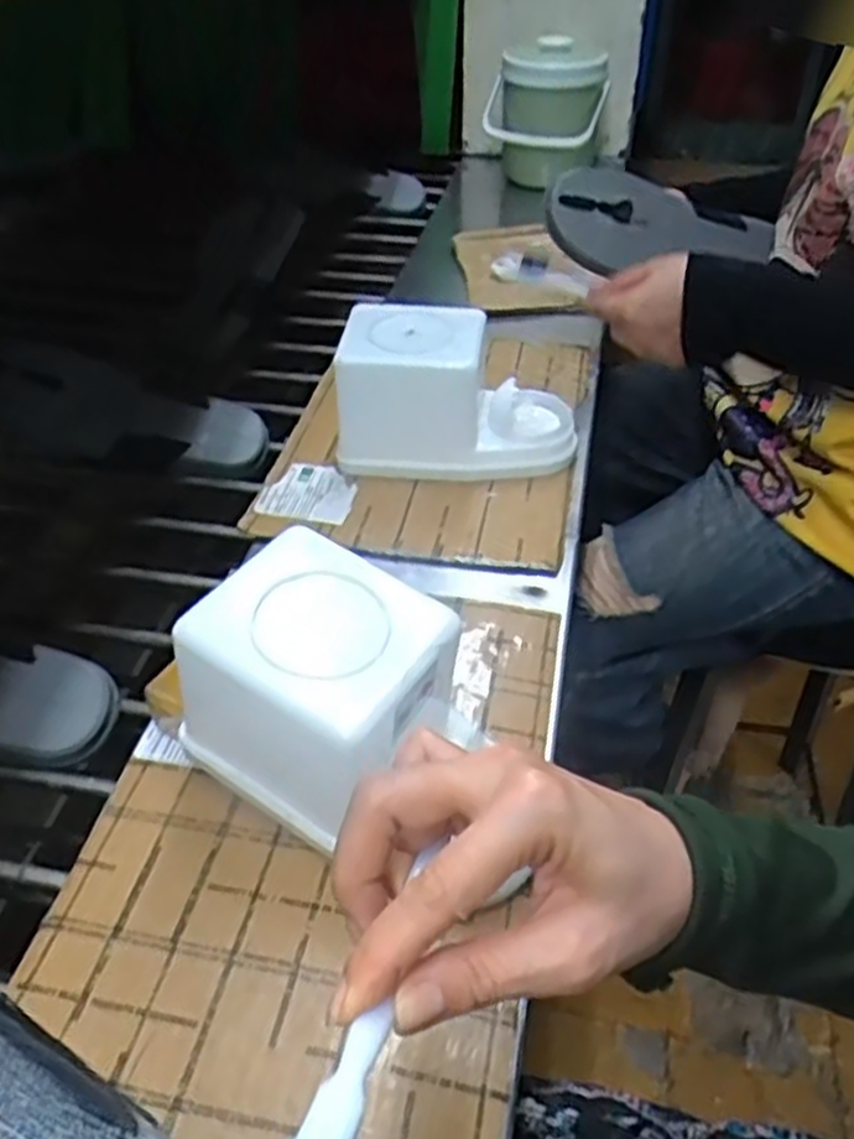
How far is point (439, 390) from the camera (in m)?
0.673
